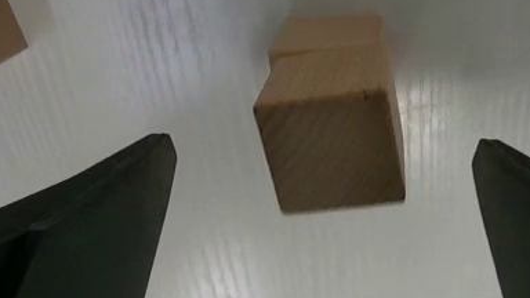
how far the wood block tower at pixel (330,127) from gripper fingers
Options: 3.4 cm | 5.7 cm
3.4 cm
